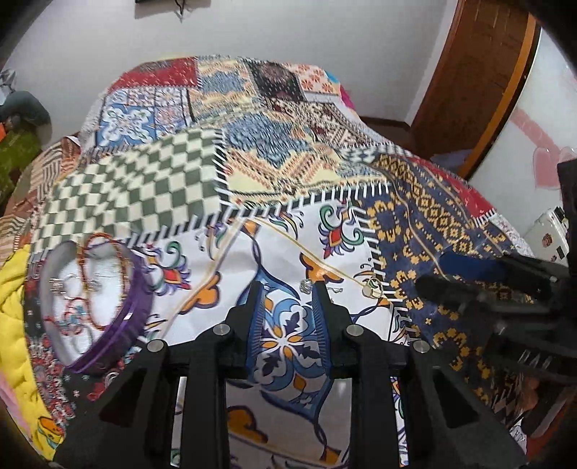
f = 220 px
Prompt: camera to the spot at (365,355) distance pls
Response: Approx. 2.5 in.

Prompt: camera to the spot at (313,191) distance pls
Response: Approx. 7.4 in.

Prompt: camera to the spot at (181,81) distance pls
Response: Approx. 16.3 in.

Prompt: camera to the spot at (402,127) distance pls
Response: Approx. 75.6 in.

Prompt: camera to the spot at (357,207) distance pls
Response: Approx. 7.8 in.

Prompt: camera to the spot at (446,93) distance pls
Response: Approx. 49.1 in.

